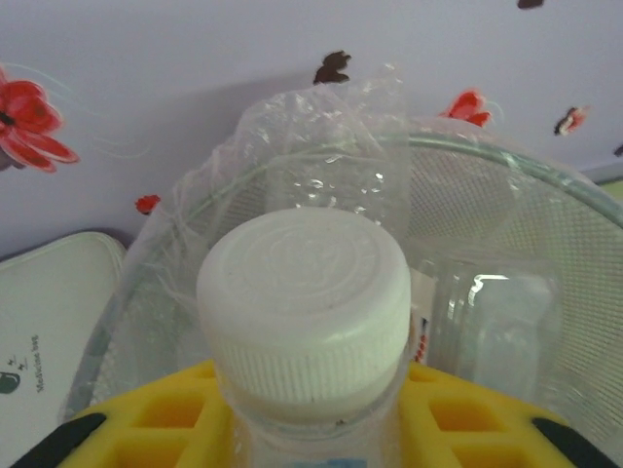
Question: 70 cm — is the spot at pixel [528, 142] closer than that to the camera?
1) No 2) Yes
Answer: 2

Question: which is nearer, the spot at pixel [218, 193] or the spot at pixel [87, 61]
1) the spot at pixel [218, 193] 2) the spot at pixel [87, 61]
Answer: 1

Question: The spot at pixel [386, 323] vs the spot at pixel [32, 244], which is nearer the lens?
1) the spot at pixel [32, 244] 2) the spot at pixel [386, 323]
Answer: 2

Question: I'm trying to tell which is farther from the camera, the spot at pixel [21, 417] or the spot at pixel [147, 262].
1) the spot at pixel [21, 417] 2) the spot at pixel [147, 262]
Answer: 1

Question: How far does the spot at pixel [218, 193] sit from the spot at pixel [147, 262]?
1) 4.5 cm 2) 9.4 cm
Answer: 1

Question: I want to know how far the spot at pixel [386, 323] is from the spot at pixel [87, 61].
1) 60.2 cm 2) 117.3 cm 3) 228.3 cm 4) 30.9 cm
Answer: 4

